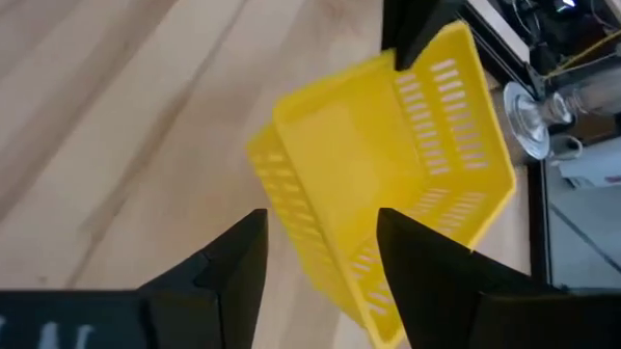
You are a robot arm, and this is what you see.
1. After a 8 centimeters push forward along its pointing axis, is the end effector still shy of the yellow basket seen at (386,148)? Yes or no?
yes
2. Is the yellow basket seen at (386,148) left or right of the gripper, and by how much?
5.8 centimeters right
